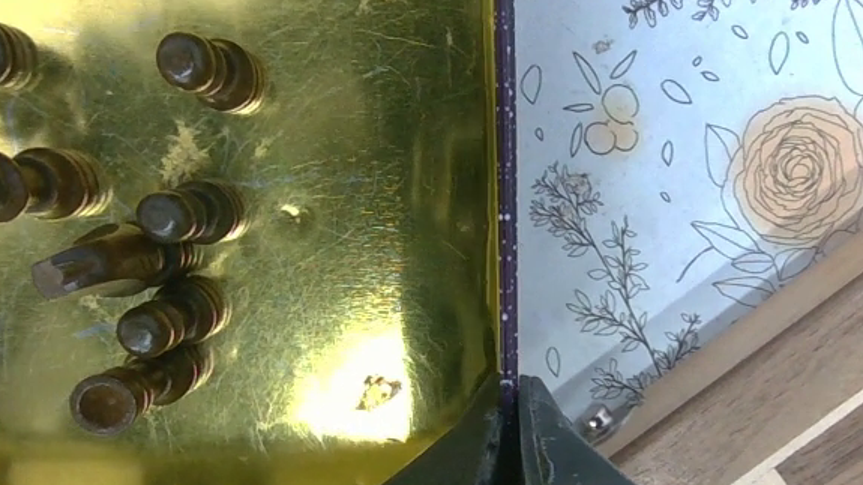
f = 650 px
If the hand keeps moving straight where it points, how far until the fingertips are level with the gold tray near (359, 277), in m? approximately 0.027 meters
What is the depth gap between the gripper fingertips and the floral cloth near (761, 81), along the approach direction only, in m? approximately 0.068 meters
How far do the arm's fingertips sit from the small dark brown wooden chessman near (209, 69), in m? approximately 0.094 meters
How far do the fingertips need to slide left or right to match up with the gold tray near (359, 277), in m? left by 0.038 meters
